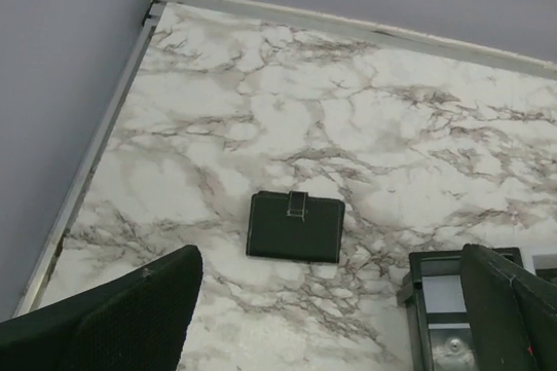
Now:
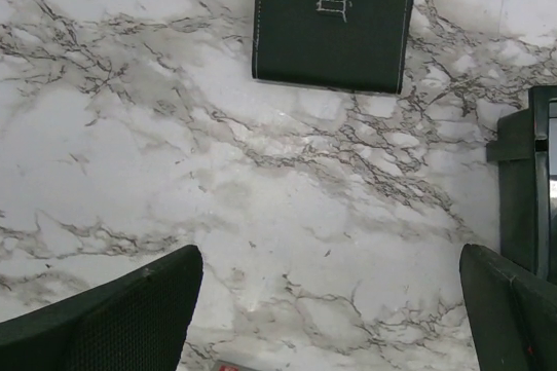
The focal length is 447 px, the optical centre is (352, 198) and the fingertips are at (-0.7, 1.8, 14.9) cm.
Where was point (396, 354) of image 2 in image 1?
out of view
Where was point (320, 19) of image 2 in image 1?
[288, 220]
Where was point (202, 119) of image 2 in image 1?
[210, 282]
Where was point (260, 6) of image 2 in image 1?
[253, 213]
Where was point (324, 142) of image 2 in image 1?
[290, 295]
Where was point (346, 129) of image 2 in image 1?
[305, 287]
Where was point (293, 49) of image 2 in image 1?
[271, 238]
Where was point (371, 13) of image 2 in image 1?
[319, 216]
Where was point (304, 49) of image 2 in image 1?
[278, 237]
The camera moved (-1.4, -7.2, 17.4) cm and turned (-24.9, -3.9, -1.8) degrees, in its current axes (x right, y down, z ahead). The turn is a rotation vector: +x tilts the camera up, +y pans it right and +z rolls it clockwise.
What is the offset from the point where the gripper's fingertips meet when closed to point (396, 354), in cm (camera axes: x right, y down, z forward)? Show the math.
Same point in image 1: out of view, so can't triangulate
Estimated depth ≈ 33.8 cm
Right of the camera = (x - centre x) · depth / focal length = (396 - 352) · 33.8 / 447 = 3.3 cm
Down from the camera = (y - centre y) · depth / focal length = (354 - 198) · 33.8 / 447 = 11.8 cm
Offset = (right, down, depth) - fingertips = (3.3, 11.8, 33.8) - (-0.7, 1.8, 14.9) = (4.0, 10.0, 18.9) cm
Between the fingers? no
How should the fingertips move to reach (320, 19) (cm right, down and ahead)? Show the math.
Same point in image 1: (288, 220)
Lens distortion: small
Corrected for the turn = (288, 220) rotated by (24.9, 3.9, 1.8) degrees = (318, 15)
Shift in y = 15 - 19 = -4 px, too small to triangulate
Estimated depth ≈ 29.9 cm
Right of the camera = (x - centre x) · depth / focal length = (320 - 352) · 29.9 / 447 = -2.1 cm
Down from the camera = (y - centre y) · depth / focal length = (19 - 198) · 29.9 / 447 = -12.0 cm
Offset = (right, down, depth) - fingertips = (-2.1, -12.0, 29.9) - (-0.7, 1.8, 14.9) = (-1.4, -13.8, 15.0) cm
Between the fingers? no
